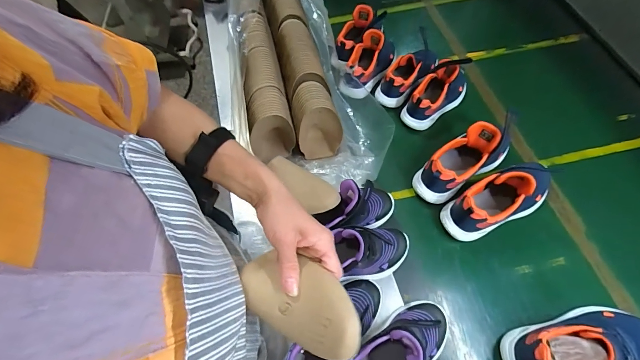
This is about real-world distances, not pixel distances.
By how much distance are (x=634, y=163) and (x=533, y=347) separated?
0.585 meters

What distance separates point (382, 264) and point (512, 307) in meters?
0.257

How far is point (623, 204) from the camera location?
0.791 metres

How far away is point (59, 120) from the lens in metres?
0.191

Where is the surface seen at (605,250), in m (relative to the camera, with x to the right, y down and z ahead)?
(0.753, 0.185, 0.841)

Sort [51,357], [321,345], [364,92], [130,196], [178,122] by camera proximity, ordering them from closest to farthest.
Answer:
[51,357]
[130,196]
[321,345]
[178,122]
[364,92]

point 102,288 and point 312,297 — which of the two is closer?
point 102,288

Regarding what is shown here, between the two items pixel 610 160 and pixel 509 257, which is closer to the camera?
pixel 509 257

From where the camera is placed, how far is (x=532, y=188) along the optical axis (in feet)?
1.845

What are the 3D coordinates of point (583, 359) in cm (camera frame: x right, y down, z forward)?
(38.5, 26.2, 46.6)

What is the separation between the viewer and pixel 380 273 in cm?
55.3

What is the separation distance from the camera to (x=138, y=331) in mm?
191

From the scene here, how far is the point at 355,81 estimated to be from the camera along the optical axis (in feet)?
2.406

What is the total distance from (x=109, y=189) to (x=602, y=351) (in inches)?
25.30

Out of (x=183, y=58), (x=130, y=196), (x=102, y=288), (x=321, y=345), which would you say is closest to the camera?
(x=102, y=288)

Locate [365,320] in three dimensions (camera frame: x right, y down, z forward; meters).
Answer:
(0.073, 0.226, 0.511)

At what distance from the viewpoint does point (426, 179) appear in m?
0.629

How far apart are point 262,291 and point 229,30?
0.539m

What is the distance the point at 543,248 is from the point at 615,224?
1.223 ft

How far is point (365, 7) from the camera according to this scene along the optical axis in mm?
769

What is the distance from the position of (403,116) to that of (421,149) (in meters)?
0.088

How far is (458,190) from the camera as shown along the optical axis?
2.116ft
